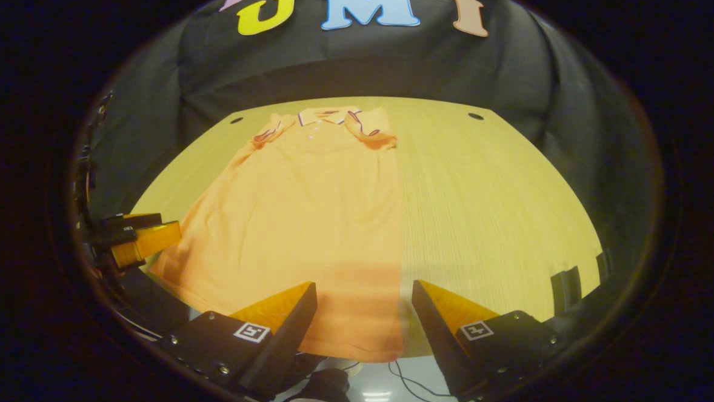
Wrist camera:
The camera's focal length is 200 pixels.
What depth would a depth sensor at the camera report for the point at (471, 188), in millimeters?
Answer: In camera coordinates, the point at (471, 188) has a depth of 260 mm.
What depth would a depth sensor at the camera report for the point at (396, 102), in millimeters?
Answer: In camera coordinates, the point at (396, 102) has a depth of 559 mm.
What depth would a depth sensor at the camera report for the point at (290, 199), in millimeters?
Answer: In camera coordinates, the point at (290, 199) has a depth of 258 mm.
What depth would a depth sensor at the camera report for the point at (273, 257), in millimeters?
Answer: In camera coordinates, the point at (273, 257) has a depth of 196 mm.
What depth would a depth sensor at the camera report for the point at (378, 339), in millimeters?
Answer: In camera coordinates, the point at (378, 339) has a depth of 132 mm.
